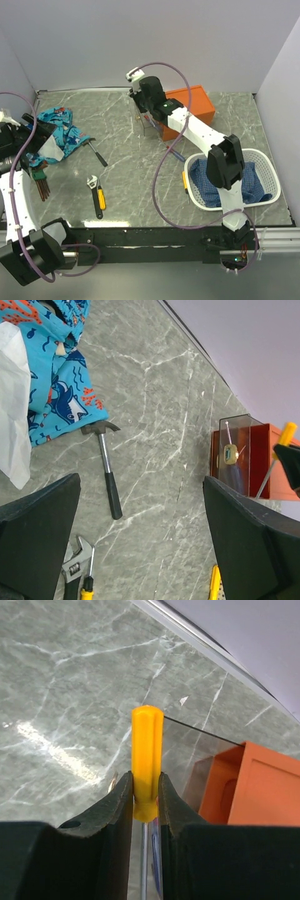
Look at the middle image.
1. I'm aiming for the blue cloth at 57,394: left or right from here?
left
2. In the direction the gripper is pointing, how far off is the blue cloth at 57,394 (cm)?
19.6
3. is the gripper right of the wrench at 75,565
yep
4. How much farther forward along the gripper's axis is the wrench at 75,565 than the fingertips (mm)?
14
